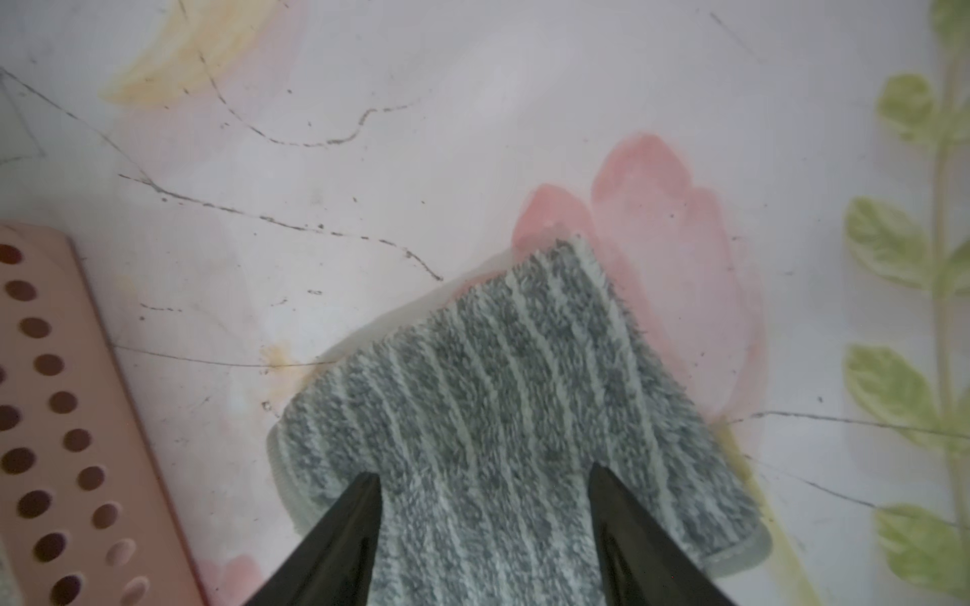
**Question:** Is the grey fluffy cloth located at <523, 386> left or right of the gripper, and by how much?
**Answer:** right 14 millimetres

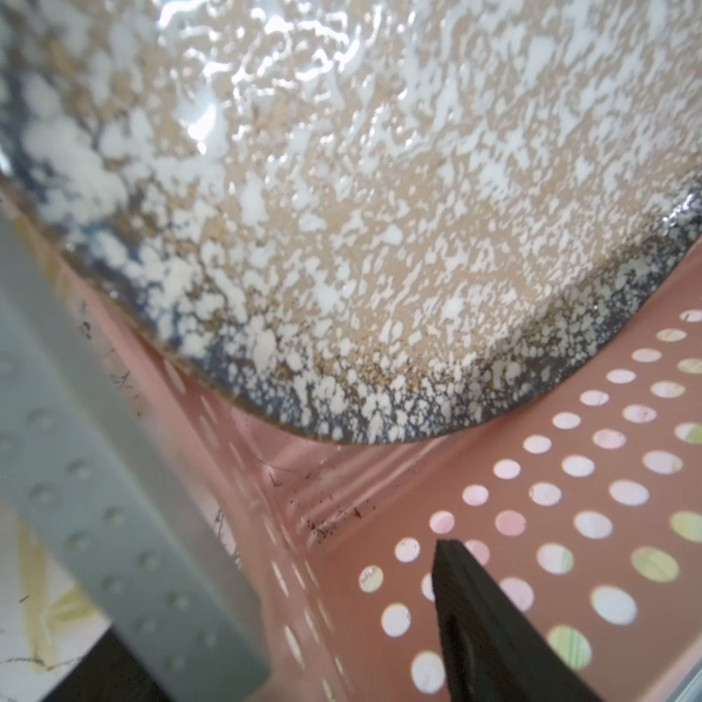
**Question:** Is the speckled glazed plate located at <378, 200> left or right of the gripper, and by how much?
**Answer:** right 14 millimetres

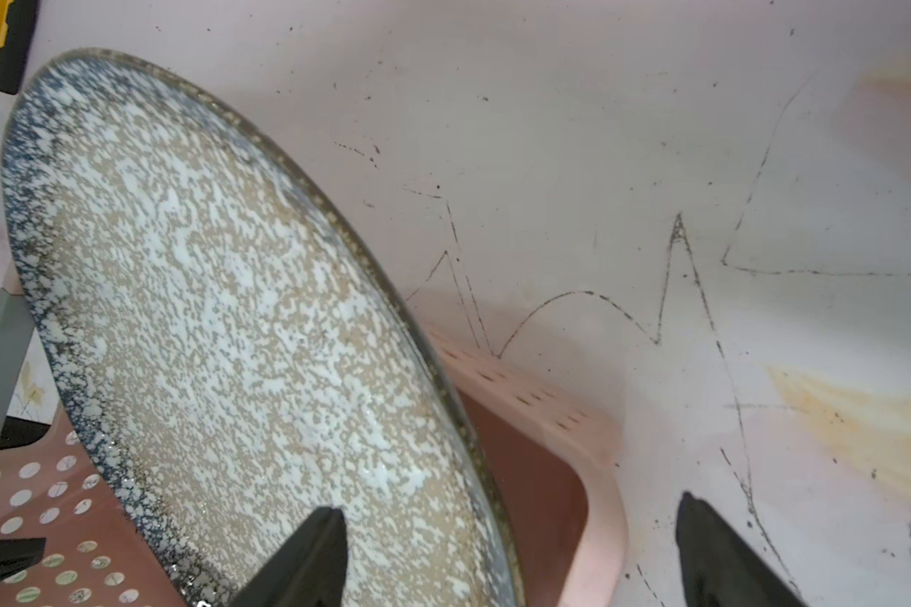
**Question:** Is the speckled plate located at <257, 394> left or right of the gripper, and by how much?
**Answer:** left 89 millimetres

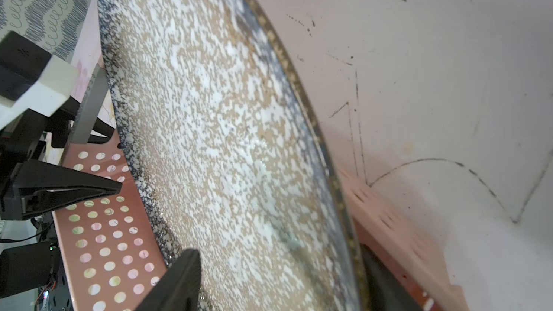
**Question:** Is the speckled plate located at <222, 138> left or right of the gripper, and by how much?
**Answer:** left 27 millimetres

